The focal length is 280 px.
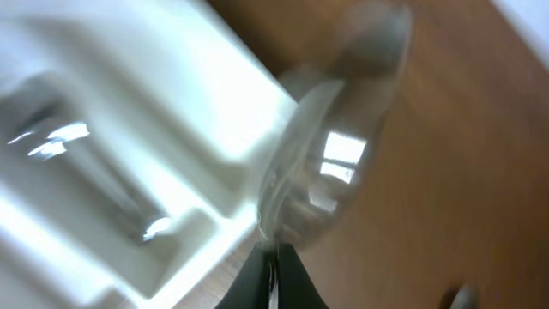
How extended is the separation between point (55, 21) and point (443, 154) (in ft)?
1.368

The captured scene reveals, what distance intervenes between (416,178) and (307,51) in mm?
184

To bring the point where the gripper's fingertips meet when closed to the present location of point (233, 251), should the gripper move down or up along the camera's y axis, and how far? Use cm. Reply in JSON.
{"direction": "down", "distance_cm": 7.0}

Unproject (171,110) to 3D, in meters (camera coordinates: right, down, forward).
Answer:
(-0.099, -0.043, 0.275)

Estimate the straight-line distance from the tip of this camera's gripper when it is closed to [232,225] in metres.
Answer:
0.163

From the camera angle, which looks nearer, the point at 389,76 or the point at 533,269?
the point at 389,76

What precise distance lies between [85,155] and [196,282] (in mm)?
172

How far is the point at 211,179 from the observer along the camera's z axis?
0.930 ft

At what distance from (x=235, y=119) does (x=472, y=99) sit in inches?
10.42

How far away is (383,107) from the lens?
0.300 metres

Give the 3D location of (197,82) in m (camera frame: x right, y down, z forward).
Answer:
(-0.074, -0.070, 0.276)

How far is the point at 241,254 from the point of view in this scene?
29.7cm

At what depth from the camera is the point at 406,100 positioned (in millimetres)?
302

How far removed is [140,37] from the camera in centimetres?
26.8

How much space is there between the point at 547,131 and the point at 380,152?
206 millimetres

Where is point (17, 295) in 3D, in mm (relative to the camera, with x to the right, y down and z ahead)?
(-252, 141, 274)

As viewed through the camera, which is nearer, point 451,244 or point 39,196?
point 39,196

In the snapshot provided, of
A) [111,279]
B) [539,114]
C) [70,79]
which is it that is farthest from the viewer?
[539,114]

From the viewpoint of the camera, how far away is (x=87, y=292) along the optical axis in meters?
0.282

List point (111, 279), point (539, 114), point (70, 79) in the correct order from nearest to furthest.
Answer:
point (70, 79) → point (111, 279) → point (539, 114)

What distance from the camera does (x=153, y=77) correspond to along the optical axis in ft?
0.890

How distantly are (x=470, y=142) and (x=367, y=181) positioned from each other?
12.9cm

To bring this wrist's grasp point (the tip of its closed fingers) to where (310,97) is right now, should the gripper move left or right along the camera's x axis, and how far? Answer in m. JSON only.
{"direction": "right", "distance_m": 0.040}

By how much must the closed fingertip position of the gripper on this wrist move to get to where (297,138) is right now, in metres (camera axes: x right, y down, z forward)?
(0.026, -0.050, 0.195)

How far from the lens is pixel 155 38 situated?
0.269m

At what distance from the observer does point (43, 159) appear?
0.264 metres

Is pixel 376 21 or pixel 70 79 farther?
pixel 376 21
